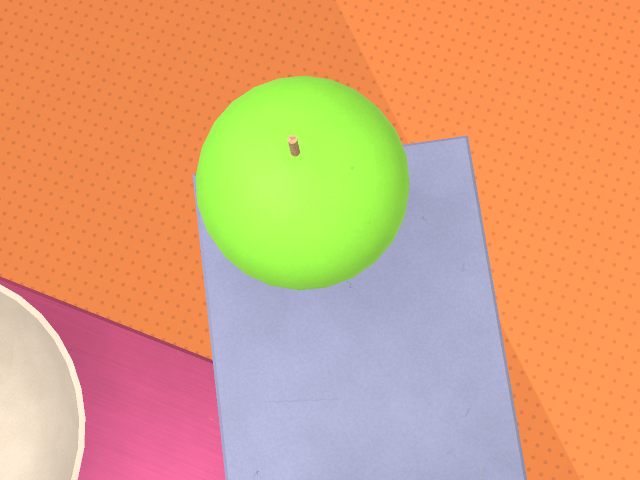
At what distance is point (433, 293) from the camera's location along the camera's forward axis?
36.4cm

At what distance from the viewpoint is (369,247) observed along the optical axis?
0.329 meters

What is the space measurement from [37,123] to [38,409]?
105.8 centimetres

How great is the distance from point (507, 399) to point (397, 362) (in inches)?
1.35

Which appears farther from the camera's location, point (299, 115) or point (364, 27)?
point (364, 27)

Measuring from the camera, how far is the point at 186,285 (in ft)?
5.058

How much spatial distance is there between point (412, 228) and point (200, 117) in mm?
1253

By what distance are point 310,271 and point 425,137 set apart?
4.140 feet

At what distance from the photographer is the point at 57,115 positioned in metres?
1.611

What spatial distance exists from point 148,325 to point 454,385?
1205 millimetres

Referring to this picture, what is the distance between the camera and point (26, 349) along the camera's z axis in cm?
60.5

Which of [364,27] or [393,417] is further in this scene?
[364,27]

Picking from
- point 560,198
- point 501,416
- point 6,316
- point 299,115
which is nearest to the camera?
point 299,115

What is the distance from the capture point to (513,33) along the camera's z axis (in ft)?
5.260

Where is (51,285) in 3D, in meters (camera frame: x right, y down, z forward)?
(-0.347, 0.059, 1.552)

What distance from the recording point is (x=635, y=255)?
59.78 inches

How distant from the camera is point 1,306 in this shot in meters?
0.596

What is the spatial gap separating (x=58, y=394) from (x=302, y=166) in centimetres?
31.9

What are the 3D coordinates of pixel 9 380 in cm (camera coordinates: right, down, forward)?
(-15.9, 7.2, 61.6)

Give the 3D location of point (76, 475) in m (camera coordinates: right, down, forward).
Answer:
(-0.114, 0.110, 0.561)

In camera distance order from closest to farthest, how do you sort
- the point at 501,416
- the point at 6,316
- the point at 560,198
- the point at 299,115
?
the point at 299,115 < the point at 501,416 < the point at 6,316 < the point at 560,198

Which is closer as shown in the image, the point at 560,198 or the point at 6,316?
the point at 6,316

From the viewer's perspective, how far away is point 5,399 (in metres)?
0.615
